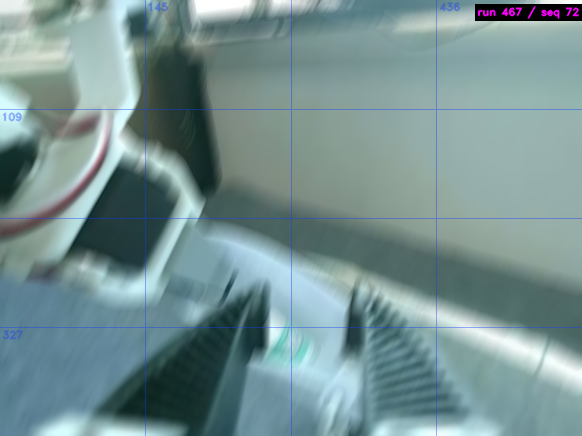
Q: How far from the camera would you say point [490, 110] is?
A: About 44 centimetres
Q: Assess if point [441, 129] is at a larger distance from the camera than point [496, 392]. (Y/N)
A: Y
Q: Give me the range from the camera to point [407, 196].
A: About 54 centimetres
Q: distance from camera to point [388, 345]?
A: About 10 centimetres
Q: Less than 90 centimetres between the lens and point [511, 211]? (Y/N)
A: Y
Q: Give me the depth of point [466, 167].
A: About 48 centimetres
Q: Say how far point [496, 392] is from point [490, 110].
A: About 27 centimetres
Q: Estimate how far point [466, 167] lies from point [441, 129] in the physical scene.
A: About 5 centimetres
